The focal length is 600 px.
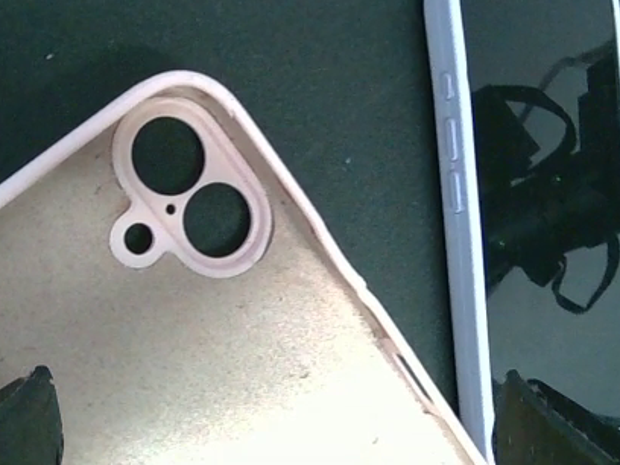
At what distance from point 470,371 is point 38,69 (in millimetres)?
131

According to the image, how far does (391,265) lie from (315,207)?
29 mm

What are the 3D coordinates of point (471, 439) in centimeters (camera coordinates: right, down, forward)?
(4.4, 5.7, 17.0)

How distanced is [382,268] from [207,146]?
0.059 m

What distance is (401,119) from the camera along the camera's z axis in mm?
162

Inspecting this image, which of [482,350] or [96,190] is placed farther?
[482,350]

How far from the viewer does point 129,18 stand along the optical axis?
12.0 cm

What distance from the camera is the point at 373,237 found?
0.158 meters

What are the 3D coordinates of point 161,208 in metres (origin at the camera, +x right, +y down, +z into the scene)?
(-0.031, -0.005, 0.124)

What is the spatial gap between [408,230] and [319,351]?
0.137ft

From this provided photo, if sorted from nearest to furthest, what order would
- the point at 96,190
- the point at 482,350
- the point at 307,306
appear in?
the point at 96,190 < the point at 307,306 < the point at 482,350

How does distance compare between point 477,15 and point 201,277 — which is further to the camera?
point 477,15

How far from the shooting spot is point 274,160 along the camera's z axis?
0.433 ft

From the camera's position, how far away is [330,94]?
14.9cm

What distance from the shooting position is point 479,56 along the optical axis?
0.161 metres

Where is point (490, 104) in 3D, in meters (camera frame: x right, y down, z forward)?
(0.049, -0.035, 0.165)

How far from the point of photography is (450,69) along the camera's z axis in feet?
0.521

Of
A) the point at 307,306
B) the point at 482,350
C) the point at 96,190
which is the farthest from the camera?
the point at 482,350

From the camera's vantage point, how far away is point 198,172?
13.0 centimetres

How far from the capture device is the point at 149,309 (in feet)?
0.408

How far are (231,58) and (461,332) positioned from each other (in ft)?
0.312

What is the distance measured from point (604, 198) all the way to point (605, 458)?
5.71 inches

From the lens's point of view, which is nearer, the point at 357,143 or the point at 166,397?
the point at 166,397
